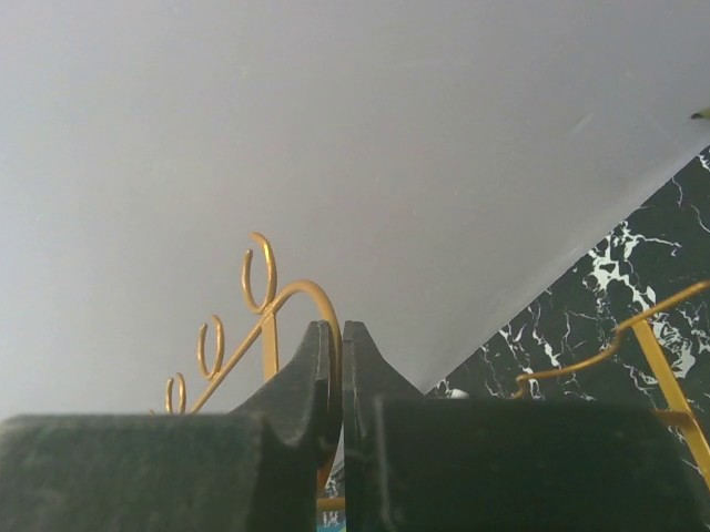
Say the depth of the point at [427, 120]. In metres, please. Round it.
roughly 0.40 metres
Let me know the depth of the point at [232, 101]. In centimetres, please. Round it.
roughly 38 centimetres
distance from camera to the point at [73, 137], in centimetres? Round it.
roughly 39 centimetres
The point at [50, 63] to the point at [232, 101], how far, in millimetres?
roughly 133 millimetres
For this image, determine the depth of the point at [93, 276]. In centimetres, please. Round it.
roughly 50 centimetres
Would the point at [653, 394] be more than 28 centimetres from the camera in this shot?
yes
